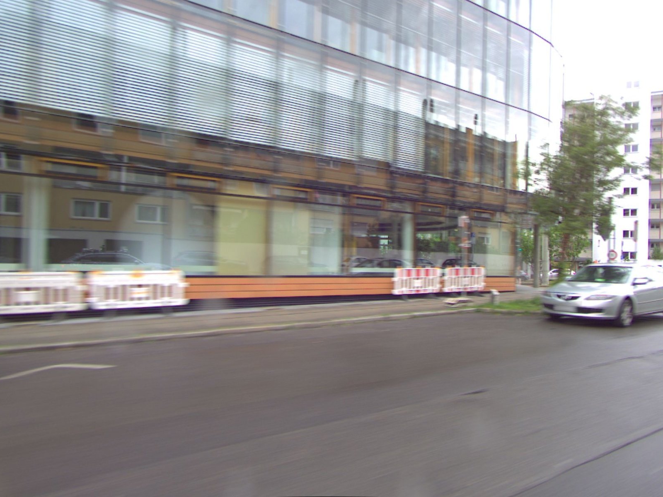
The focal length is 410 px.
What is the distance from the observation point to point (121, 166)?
9.58 metres

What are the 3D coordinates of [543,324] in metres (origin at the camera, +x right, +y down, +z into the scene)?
(5.21, 1.79, 10.06)

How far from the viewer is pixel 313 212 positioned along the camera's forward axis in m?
13.1

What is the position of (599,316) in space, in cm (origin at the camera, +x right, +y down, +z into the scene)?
(594, 145, 906)

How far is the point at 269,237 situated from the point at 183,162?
9.88ft

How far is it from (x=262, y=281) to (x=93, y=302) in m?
4.09

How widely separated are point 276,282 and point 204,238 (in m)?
2.40

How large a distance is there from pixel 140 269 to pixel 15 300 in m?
3.07

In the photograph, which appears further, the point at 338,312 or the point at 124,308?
the point at 338,312

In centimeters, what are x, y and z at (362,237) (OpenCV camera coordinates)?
(209, -71, 2775)

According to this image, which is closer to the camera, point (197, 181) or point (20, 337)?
point (20, 337)

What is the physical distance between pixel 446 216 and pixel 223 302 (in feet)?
34.6

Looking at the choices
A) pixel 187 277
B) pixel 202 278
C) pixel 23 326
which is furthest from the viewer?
pixel 202 278

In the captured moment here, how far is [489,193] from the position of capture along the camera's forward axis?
52.9ft

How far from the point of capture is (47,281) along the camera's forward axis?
8.65m

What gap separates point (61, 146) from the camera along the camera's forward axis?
8.94 m

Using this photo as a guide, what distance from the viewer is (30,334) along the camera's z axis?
27.7 ft

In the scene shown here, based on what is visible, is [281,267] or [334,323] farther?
[281,267]

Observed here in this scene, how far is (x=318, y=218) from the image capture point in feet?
43.3

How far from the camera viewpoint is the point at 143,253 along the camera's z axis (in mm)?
11204

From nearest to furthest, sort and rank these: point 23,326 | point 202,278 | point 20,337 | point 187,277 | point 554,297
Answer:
point 20,337 → point 23,326 → point 554,297 → point 187,277 → point 202,278

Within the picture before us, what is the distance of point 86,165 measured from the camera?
363 inches

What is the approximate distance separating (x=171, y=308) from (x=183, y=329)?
122 centimetres
